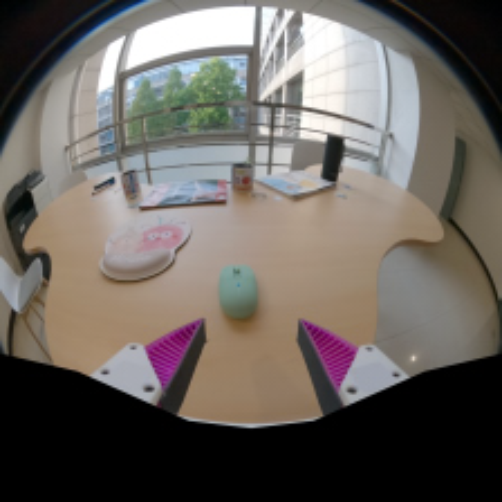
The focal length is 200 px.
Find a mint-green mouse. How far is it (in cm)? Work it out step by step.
Position in the image: (238, 283)
Endpoints: (220, 291), (256, 291)
Size in the image = 256 - 220 = 36 px
Physical size ≈ 5.1 cm
Distance = focal length · physical size / size in the image = 200 · 5.1 / 36 = 28.3 cm
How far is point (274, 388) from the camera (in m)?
0.194
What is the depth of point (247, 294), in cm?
27.1
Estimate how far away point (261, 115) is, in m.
1.579
